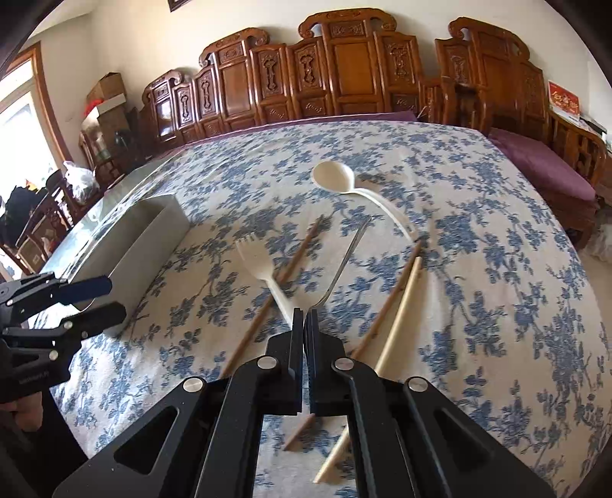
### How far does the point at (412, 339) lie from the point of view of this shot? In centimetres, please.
15.0 cm

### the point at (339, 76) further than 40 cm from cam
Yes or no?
yes

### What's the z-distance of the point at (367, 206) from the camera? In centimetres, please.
26.7 cm

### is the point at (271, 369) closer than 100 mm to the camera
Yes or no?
yes

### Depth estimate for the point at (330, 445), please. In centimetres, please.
11.1 cm

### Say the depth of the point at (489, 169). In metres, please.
0.292 m

